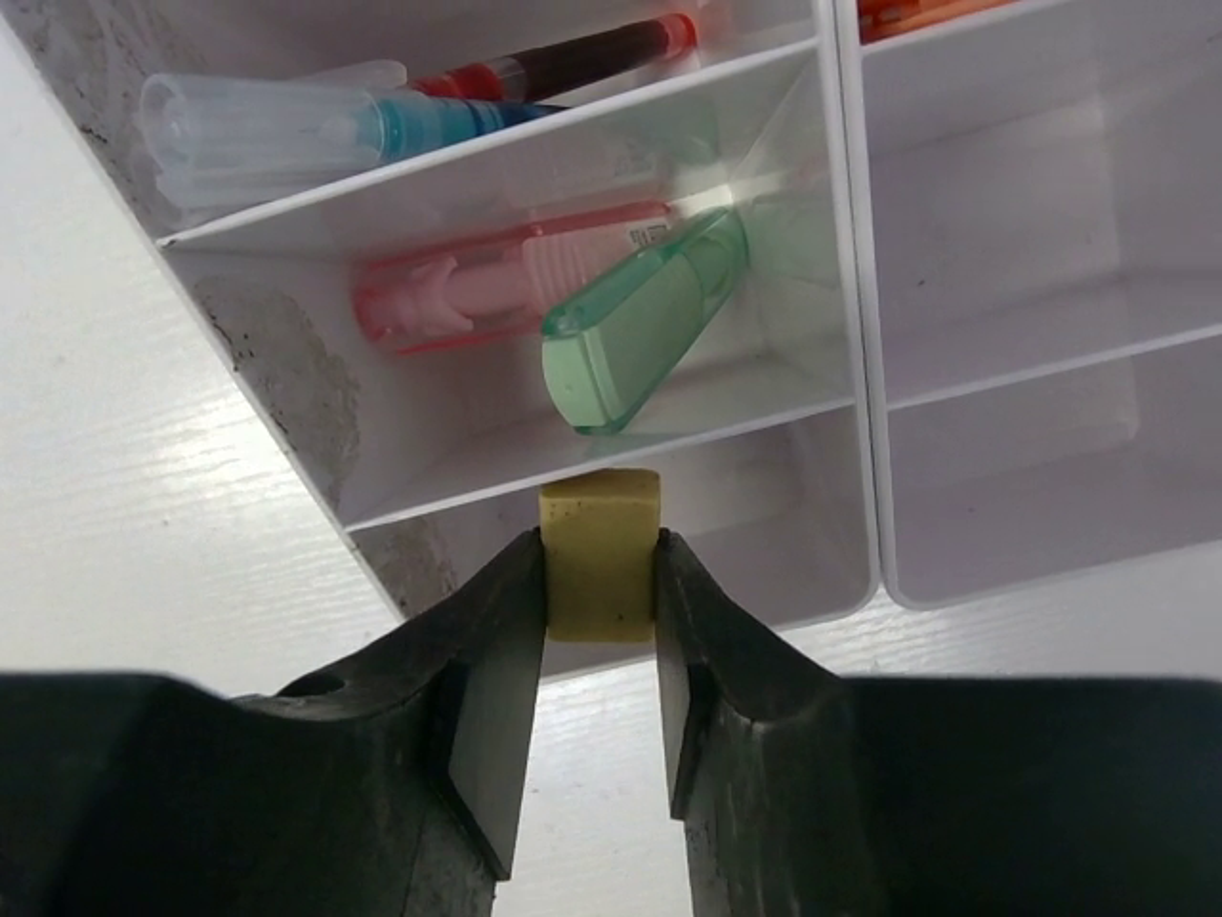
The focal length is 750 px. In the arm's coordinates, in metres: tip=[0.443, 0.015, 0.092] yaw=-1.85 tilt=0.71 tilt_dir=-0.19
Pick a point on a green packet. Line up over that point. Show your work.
Green packet: pixel (631, 327)
Spot straight below the gripper: (598, 549)
Offset right in the image: about 0.005 m
Offset up in the image: about 0.043 m
Image right, in the arm's axes = (cos(yaw), sin(yaw)) = (cos(-1.85), sin(-1.85)) = (-0.276, -0.961)
Image up, in the arm's axes = (-sin(yaw), cos(yaw)) = (0.961, -0.276)
Move = offset right * image right + offset up * image up = 0.005 * (-0.276, -0.961) + 0.043 * (0.961, -0.276) = (0.040, -0.017) m
New position = tip + move = (0.443, 0.015) + (0.040, -0.017) = (0.483, -0.002) m
Distance to move = sqrt(0.040^2 + (-0.017)^2) = 0.043 m
Lined up before moving (within 0.02 m)? 0.043 >= 0.02, so no
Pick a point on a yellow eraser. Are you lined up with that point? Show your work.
Yellow eraser: pixel (600, 539)
Spot straight below the gripper: (598, 549)
Offset right in the image: about 0.002 m
Offset up in the image: about 0.006 m
Image right, in the arm's axes = (cos(yaw), sin(yaw)) = (cos(-1.85), sin(-1.85)) = (-0.276, -0.961)
Image up, in the arm's axes = (-sin(yaw), cos(yaw)) = (0.961, -0.276)
Move = offset right * image right + offset up * image up = 0.002 * (-0.276, -0.961) + 0.006 * (0.961, -0.276) = (0.005, -0.004) m
New position = tip + move = (0.443, 0.015) + (0.005, -0.004) = (0.448, 0.011) m
Distance to move = sqrt(0.005^2 + (-0.004)^2) = 0.006 m
Lined up (within 0.02 m)? 0.006 < 0.02, so yes
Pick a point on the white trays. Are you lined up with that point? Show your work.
White trays: pixel (850, 287)
Spot straight below the gripper: (598, 549)
Offset right in the image: about 0.041 m
Offset up in the image: about 0.049 m
Image right, in the arm's axes = (cos(yaw), sin(yaw)) = (cos(-1.85), sin(-1.85)) = (-0.276, -0.961)
Image up, in the arm's axes = (-sin(yaw), cos(yaw)) = (0.961, -0.276)
Move = offset right * image right + offset up * image up = 0.041 * (-0.276, -0.961) + 0.049 * (0.961, -0.276) = (0.036, -0.053) m
New position = tip + move = (0.443, 0.015) + (0.036, -0.053) = (0.479, -0.038) m
Distance to move = sqrt(0.036^2 + (-0.053)^2) = 0.064 m
Lined up (within 0.02 m)? 0.064 >= 0.02, so no
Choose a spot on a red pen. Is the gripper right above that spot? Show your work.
Red pen: pixel (564, 52)
Spot straight below the gripper: (598, 549)
Offset right in the image: about -0.010 m
Offset up in the image: about 0.099 m
Image right, in the arm's axes = (cos(yaw), sin(yaw)) = (cos(-1.85), sin(-1.85)) = (-0.276, -0.961)
Image up, in the arm's axes = (-sin(yaw), cos(yaw)) = (0.961, -0.276)
Move = offset right * image right + offset up * image up = -0.010 * (-0.276, -0.961) + 0.099 * (0.961, -0.276) = (0.098, -0.018) m
New position = tip + move = (0.443, 0.015) + (0.098, -0.018) = (0.541, -0.003) m
Distance to move = sqrt(0.098^2 + (-0.018)^2) = 0.100 m
Lined up (within 0.02 m)? 0.100 >= 0.02, so no
